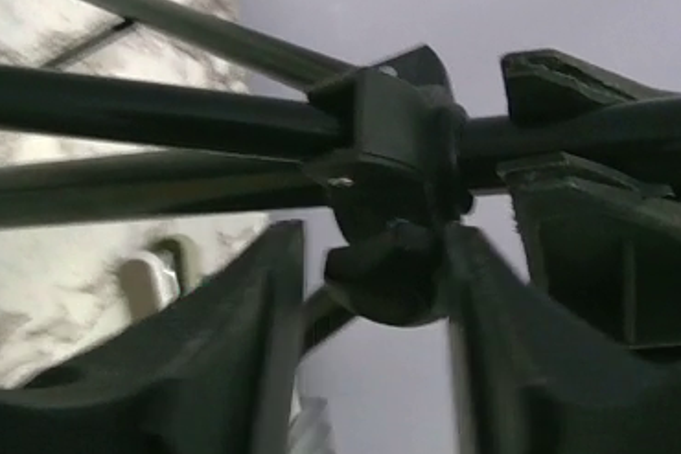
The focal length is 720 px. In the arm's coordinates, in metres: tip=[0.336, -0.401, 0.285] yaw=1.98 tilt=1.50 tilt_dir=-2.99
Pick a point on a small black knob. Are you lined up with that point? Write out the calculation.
Small black knob: pixel (385, 263)
Spot straight below the gripper: (374, 239)
Error right in the image ≈ -0.003 m
Error up in the image ≈ -0.006 m
Image right, in the arm's axes = (cos(yaw), sin(yaw)) = (cos(1.98), sin(1.98)) = (-0.398, 0.917)
Image up, in the arm's axes = (-sin(yaw), cos(yaw)) = (-0.917, -0.398)
Move = error right · image right + error up · image up = -0.003 · (-0.398, 0.917) + (-0.006) · (-0.917, -0.398) = (0.007, 0.000) m
New position = tip + move = (0.336, -0.401) + (0.007, 0.000) = (0.343, -0.401) m
Length of the move = √(0.007² + 0.000²) = 0.007 m
Lined up (within 0.02 m)? 0.007 < 0.02, so yes
